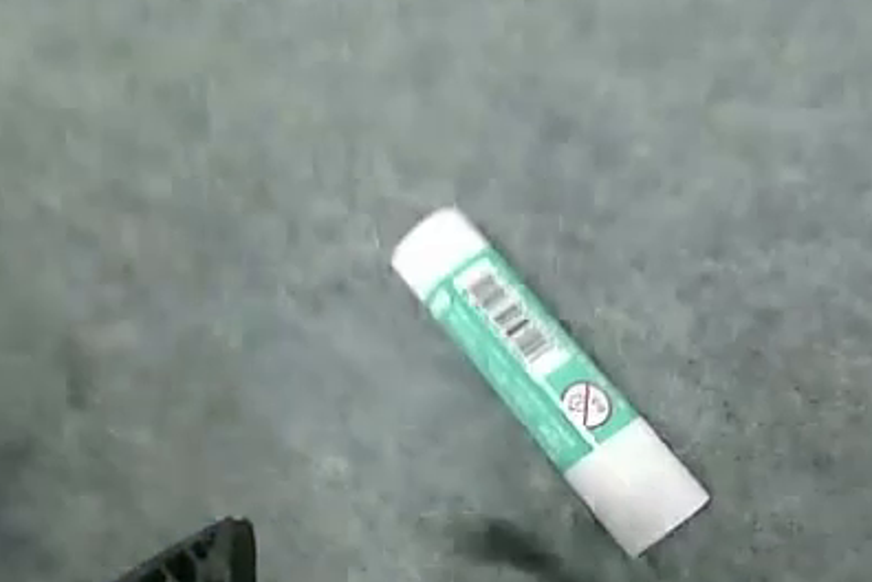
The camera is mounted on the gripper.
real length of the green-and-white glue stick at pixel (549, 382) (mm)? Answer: 84 millimetres
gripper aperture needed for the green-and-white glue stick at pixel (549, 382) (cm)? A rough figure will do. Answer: 2 centimetres
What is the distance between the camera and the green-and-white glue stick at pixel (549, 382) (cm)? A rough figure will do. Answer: 21 centimetres
